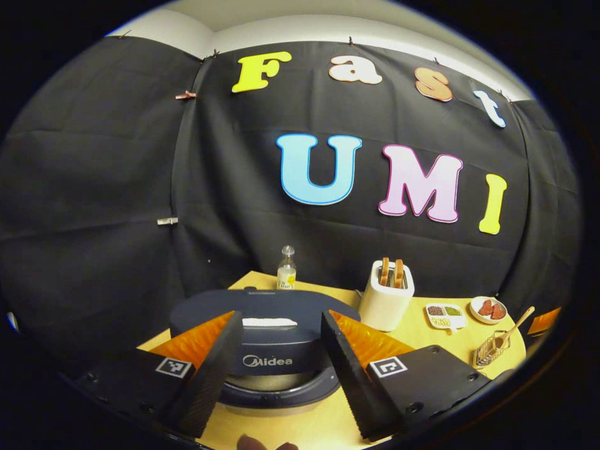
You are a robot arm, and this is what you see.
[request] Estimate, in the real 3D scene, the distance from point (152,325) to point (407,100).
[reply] 166.0 cm
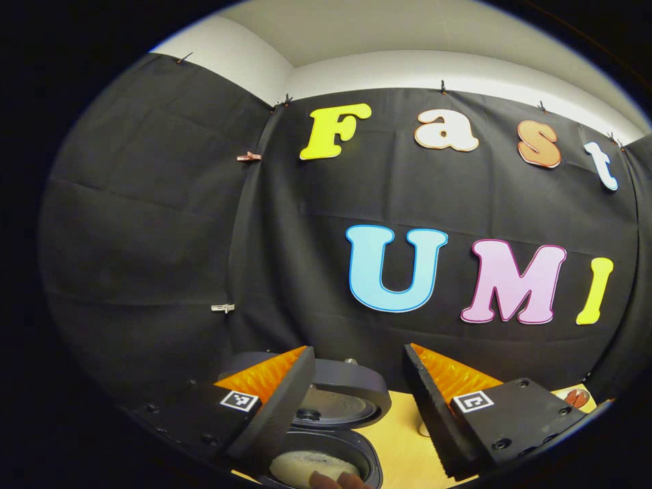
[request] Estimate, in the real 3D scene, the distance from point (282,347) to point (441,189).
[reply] 92.4 cm
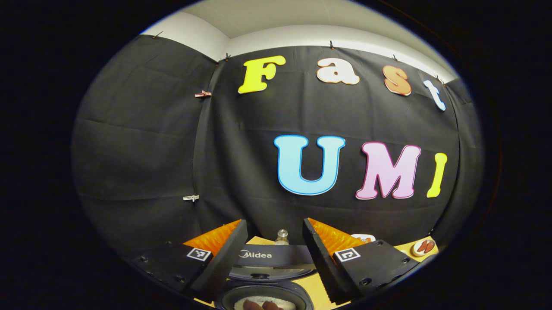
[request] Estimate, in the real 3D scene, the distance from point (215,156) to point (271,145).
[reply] 35.4 cm
